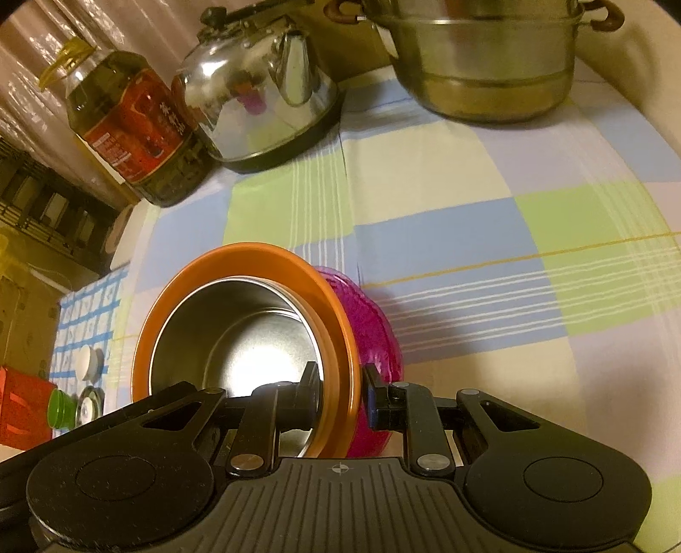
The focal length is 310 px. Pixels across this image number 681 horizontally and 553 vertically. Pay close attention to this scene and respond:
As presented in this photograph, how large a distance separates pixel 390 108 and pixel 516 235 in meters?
0.27

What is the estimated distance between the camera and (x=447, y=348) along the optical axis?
0.24 m

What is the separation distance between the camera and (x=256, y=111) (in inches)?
13.92

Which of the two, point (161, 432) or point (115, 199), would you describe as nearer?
point (161, 432)

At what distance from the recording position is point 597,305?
20.2 centimetres

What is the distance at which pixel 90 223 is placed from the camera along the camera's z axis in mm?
1698

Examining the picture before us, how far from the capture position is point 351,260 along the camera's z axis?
0.31 metres

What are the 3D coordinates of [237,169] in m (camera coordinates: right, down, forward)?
(-0.151, -0.186, 0.437)

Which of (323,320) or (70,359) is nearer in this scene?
(323,320)

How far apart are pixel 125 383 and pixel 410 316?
0.38m

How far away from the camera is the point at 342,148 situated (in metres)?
0.39

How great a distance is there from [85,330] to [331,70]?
1232 millimetres

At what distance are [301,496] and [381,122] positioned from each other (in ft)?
1.43

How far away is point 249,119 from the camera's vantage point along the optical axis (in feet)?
1.19

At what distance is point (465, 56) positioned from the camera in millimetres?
235

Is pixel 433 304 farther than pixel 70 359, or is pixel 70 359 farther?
pixel 70 359

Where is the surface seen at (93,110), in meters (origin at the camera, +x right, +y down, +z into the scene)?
(-0.346, -0.258, 0.292)

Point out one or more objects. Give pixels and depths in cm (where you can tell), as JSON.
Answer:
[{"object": "blue-checked cloth", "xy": [85, 323], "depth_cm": 97.6}, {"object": "red box", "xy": [21, 408]}, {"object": "orange bowl", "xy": [238, 259], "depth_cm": 15.9}, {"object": "steel bowl", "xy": [238, 335], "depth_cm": 18.0}, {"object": "purple plate", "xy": [378, 335], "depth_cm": 21.8}]
